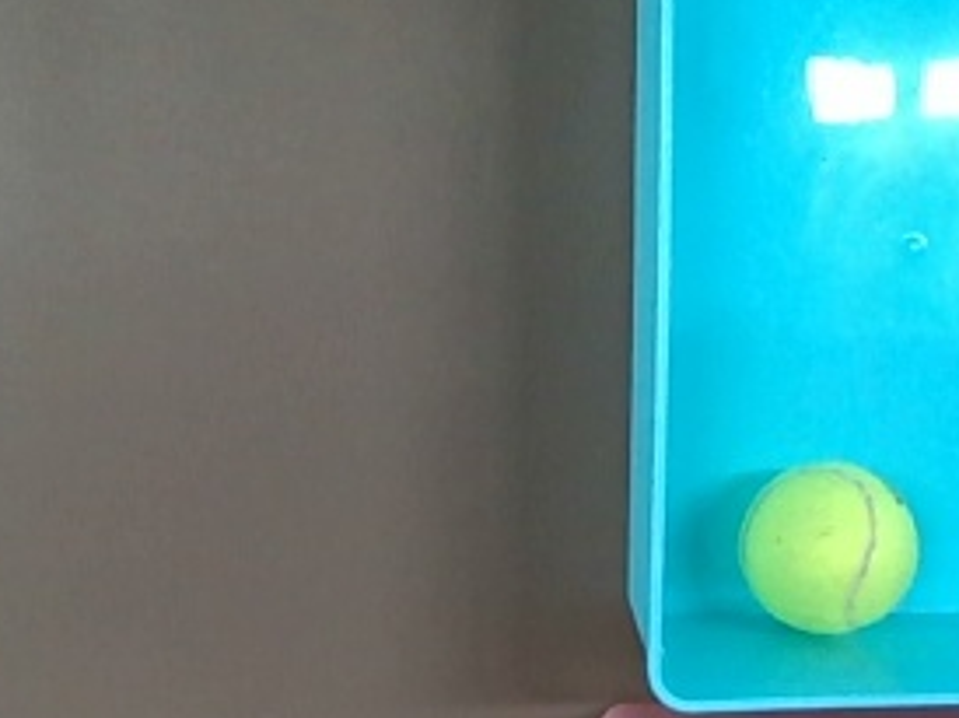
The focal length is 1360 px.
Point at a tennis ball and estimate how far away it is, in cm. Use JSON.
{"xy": [827, 544], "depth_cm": 50.1}
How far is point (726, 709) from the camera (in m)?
0.466
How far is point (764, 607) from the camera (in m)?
0.565
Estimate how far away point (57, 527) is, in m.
0.553
